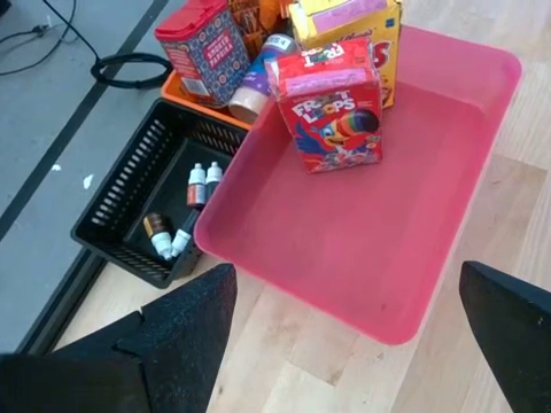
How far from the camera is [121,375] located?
5.7cm

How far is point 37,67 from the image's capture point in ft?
5.816

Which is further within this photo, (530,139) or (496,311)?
(530,139)

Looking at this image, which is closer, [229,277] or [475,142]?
[229,277]

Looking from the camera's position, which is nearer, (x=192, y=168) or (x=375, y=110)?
(x=375, y=110)

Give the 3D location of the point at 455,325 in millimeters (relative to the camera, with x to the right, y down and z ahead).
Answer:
(148, 98, 291)

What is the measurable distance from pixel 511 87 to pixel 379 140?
0.376 feet

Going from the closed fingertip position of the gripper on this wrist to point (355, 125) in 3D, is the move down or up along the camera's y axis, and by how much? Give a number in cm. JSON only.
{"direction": "up", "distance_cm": 8.3}

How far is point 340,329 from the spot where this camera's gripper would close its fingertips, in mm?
226

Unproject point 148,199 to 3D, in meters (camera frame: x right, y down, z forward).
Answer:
(-0.129, -0.008, 0.396)

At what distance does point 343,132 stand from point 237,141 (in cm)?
11.4

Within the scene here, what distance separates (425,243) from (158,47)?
5.312ft

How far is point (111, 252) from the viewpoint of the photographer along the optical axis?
1.103 ft

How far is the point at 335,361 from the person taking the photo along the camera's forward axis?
1.004 feet

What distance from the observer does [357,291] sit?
31.9 centimetres

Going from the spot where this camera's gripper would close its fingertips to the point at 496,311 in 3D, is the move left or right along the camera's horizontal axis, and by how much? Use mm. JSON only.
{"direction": "right", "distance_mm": 32}

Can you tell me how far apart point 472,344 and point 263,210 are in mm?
217

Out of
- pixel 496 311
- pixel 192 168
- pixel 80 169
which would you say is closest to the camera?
pixel 496 311

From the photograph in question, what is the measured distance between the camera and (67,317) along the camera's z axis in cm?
37.4

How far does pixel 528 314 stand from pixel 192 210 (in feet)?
1.053

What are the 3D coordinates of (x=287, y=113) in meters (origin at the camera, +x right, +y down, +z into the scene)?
(0.009, -0.068, 0.270)

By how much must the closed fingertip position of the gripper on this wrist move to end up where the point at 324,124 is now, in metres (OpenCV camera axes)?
(0.017, -0.083, 0.174)

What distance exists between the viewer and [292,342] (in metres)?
0.320

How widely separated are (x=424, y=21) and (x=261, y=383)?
0.402 metres

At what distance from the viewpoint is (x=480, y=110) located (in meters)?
0.342

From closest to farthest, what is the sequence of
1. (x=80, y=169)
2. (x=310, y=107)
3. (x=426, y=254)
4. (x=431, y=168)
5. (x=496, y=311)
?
(x=496, y=311) < (x=310, y=107) < (x=426, y=254) < (x=431, y=168) < (x=80, y=169)

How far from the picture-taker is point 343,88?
246 millimetres
